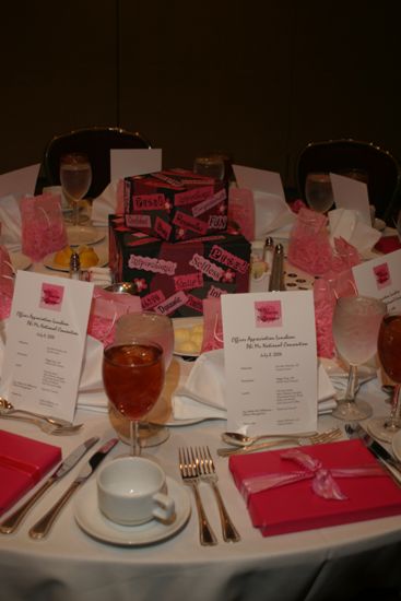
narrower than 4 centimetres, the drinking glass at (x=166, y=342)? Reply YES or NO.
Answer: NO
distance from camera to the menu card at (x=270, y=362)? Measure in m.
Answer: 1.531
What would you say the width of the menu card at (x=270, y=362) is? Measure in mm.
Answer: 132
